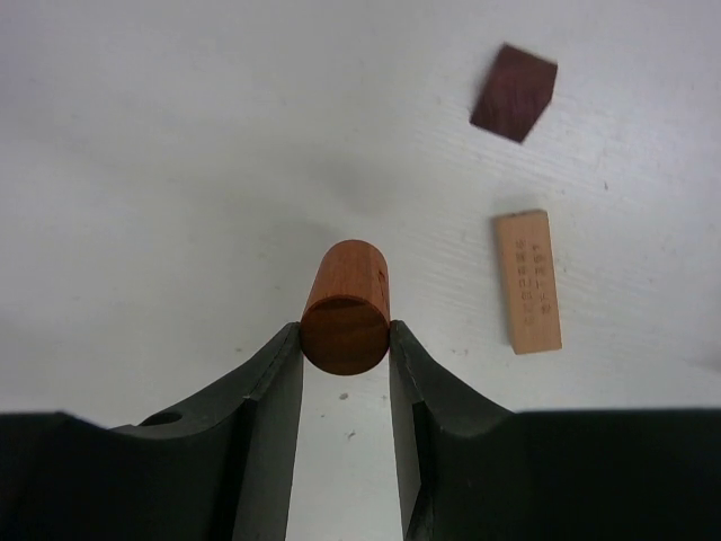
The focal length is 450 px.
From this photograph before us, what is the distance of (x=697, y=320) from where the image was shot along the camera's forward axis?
9.36 inches

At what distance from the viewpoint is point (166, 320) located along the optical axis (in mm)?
273

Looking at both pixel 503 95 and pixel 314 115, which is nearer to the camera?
pixel 503 95

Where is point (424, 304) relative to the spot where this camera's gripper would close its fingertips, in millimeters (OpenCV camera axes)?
(40, -2, 104)

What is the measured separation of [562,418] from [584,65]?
0.232m

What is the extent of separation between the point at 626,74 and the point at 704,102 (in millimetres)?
39

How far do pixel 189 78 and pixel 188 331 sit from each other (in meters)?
0.146

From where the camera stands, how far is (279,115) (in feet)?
0.776

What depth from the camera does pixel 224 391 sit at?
0.087 metres

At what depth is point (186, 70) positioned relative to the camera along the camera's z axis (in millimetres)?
236

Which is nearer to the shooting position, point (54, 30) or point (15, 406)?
point (54, 30)

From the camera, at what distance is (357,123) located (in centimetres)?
23.3

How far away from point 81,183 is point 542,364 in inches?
11.30

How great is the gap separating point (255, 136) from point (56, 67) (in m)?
0.118

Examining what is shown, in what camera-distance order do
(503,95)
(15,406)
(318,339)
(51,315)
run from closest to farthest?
(318,339)
(503,95)
(51,315)
(15,406)

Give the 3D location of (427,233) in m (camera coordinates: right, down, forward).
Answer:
(0.035, -0.022, 0.243)

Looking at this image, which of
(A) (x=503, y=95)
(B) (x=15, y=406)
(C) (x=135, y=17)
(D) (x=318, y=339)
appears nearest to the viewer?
(D) (x=318, y=339)

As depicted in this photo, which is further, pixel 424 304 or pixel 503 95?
pixel 424 304

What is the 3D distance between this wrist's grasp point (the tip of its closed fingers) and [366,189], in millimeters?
112

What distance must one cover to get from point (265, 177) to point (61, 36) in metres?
0.133

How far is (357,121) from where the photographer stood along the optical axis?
9.16 inches

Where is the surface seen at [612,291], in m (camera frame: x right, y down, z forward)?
(0.135, 0.009, 0.239)

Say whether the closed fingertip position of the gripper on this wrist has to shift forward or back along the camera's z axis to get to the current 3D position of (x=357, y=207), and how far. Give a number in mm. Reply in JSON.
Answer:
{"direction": "forward", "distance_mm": 95}

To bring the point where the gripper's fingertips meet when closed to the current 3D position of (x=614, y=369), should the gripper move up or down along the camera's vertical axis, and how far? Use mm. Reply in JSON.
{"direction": "down", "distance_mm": 35}

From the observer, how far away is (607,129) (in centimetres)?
22.0

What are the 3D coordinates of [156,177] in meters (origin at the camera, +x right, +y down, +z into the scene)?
(-0.118, -0.055, 0.252)

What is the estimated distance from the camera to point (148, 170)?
0.252 m
